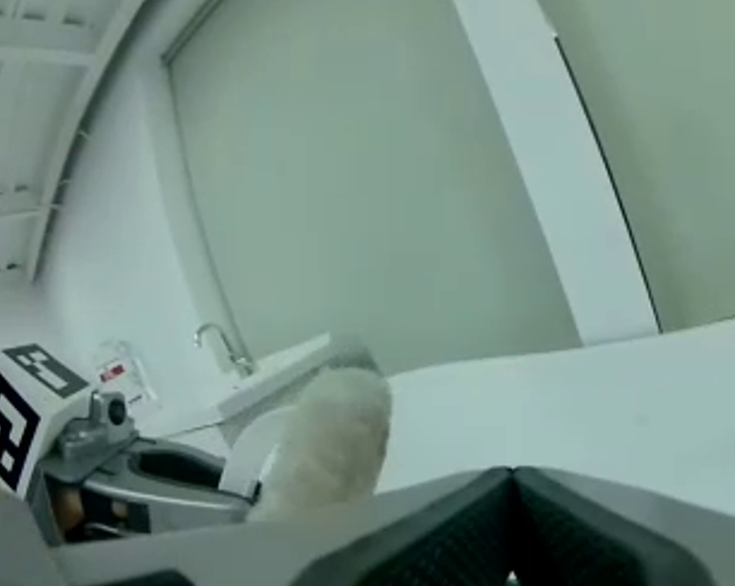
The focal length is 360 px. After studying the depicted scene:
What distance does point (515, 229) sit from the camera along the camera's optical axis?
37.13 inches

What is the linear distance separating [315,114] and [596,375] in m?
1.202

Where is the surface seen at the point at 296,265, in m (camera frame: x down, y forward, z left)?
(-0.102, 1.460, 0.269)

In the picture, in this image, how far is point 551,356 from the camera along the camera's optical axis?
2.575 feet

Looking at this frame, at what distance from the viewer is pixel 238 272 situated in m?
1.683

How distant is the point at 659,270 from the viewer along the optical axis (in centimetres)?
74.6

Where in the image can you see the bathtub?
[714,390]

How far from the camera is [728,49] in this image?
490mm

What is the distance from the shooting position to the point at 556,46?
2.196ft

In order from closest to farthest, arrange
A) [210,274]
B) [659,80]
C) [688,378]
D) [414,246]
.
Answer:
1. [688,378]
2. [659,80]
3. [414,246]
4. [210,274]

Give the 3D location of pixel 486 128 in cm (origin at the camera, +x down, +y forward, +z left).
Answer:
(-46.3, 92.4, -30.3)

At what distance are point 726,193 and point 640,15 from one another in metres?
0.543

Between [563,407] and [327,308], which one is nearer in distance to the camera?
[563,407]

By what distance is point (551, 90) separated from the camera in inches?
27.68

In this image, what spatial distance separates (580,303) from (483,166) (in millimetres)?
470

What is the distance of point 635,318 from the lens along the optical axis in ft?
2.331

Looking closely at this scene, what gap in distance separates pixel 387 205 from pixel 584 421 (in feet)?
2.787

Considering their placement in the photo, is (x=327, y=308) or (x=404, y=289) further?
(x=327, y=308)
